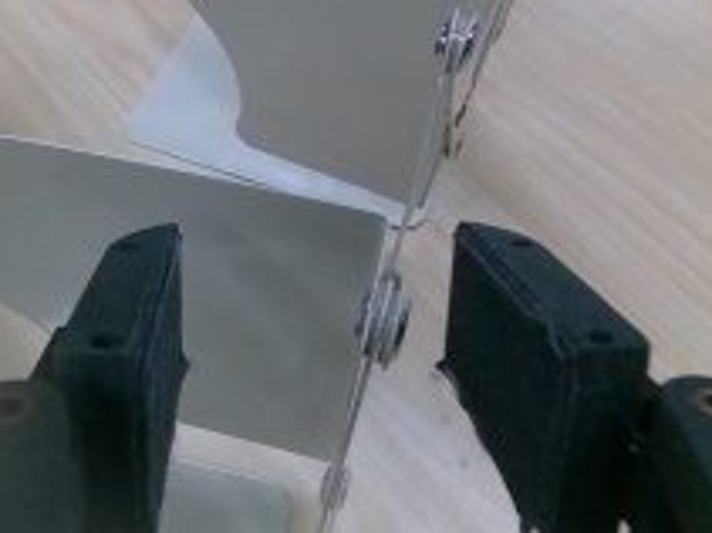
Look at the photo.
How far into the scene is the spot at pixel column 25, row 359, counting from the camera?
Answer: Its depth is about 25.5 centimeters.
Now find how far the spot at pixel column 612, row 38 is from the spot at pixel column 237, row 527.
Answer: approx 28.3 centimeters
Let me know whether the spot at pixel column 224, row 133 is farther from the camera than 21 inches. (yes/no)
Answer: No.
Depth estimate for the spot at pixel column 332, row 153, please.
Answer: I'd estimate 28.9 centimeters.
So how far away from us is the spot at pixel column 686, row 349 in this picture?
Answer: Its depth is about 28.7 centimeters.
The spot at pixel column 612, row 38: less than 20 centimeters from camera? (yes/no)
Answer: No.
